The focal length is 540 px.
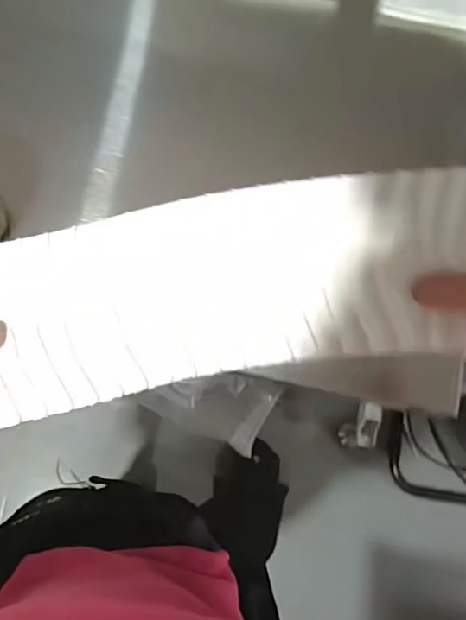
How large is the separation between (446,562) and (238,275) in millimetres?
1177

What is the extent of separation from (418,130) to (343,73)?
0.106m

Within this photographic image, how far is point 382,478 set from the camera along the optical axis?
135.5 centimetres

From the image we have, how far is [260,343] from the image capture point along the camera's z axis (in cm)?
33.7

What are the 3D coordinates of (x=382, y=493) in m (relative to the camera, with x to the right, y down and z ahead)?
(0.367, 0.458, 1.351)

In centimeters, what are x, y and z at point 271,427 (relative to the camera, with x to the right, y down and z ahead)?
(9.7, 31.2, 141.8)

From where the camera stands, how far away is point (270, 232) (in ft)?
1.121

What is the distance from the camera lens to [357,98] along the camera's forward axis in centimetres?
64.4

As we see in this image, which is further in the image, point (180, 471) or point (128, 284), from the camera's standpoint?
point (180, 471)

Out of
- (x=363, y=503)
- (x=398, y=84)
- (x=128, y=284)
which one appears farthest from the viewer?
(x=363, y=503)

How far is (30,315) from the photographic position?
324mm

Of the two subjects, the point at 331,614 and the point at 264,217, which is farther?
the point at 331,614

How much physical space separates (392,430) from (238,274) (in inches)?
44.87

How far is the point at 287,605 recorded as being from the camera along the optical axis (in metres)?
1.331

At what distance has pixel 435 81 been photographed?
608 mm

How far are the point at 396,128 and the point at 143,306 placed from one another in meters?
0.443

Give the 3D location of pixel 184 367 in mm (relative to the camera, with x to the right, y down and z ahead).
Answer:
(-31, 36, 332)

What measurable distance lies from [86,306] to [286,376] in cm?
20.7

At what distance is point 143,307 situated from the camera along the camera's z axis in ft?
1.091

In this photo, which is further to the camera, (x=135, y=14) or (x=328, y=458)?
(x=328, y=458)

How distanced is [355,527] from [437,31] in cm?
114.0

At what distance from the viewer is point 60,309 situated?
327 mm

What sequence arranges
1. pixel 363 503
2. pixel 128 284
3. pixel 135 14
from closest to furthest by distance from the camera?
pixel 128 284
pixel 135 14
pixel 363 503
